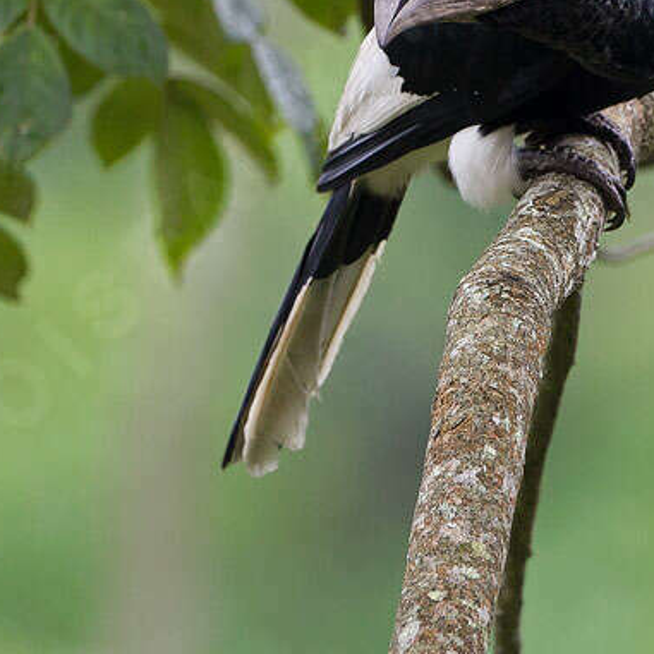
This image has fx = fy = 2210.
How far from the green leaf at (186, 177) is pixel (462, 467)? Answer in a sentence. Pixel (462, 467) and the green leaf at (186, 177) sit about 56.8 cm from each other.
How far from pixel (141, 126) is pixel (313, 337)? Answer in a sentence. Pixel (313, 337) and pixel (141, 126) sit about 18.8 cm from each other.
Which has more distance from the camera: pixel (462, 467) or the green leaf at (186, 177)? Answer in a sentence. Depth comparison of the green leaf at (186, 177) and pixel (462, 467): the farther is the green leaf at (186, 177).
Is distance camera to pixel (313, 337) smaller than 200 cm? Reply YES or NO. YES
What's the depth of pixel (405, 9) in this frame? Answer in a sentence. The estimated depth of pixel (405, 9) from the camera is 105.6 cm.
